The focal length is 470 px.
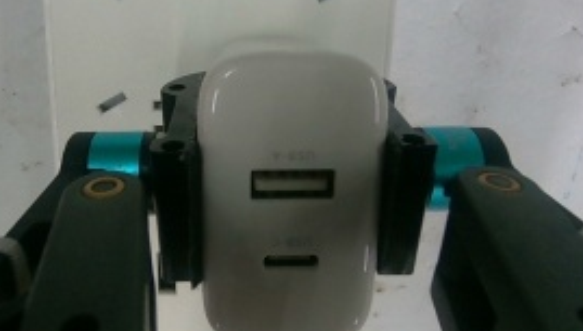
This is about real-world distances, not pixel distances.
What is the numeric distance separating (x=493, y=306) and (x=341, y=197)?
32 millimetres

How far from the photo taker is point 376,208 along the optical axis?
0.093 meters

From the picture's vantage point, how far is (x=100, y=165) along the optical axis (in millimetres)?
84

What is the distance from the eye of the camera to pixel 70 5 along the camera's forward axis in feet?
0.352

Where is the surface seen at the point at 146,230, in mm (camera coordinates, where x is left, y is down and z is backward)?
(21, 9, -66)

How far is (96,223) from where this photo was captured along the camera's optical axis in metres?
0.065

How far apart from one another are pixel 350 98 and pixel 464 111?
83 mm

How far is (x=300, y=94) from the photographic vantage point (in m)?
0.085

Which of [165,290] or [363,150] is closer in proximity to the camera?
[363,150]

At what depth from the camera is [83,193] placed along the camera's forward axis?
0.072 metres

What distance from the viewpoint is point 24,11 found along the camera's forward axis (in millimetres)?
133

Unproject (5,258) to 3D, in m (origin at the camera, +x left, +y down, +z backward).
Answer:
(0.042, 0.014, -0.065)

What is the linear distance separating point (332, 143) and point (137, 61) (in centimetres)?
5.6

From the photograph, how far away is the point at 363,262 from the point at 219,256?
2.8cm

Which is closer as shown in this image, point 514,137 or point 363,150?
point 363,150

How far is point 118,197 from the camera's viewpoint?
7.2cm

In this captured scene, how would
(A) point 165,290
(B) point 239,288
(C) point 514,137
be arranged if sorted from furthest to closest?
(C) point 514,137 → (A) point 165,290 → (B) point 239,288
